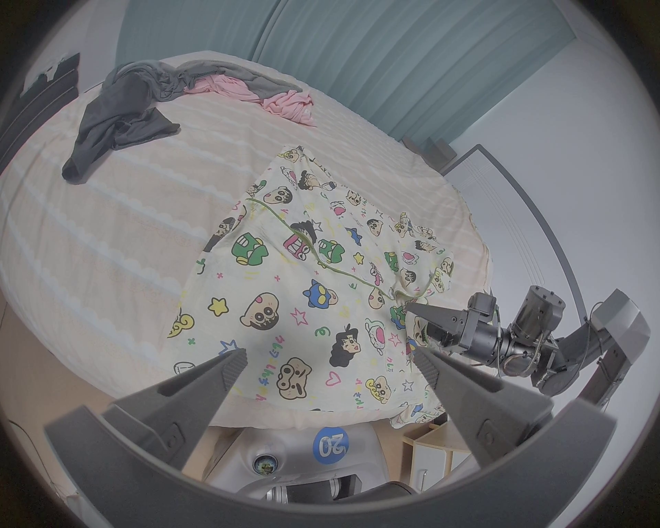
[INFO] pixel column 290, row 127 depth (from camera) (inches): 17.1
[INFO] depth to pixel column 464, row 211 (inches): 29.4
[INFO] Euclidean pixel column 384, row 243–pixel column 459, row 276 (inches): 14.5
[INFO] pixel column 224, row 290 distance from viewpoint (inches): 7.5
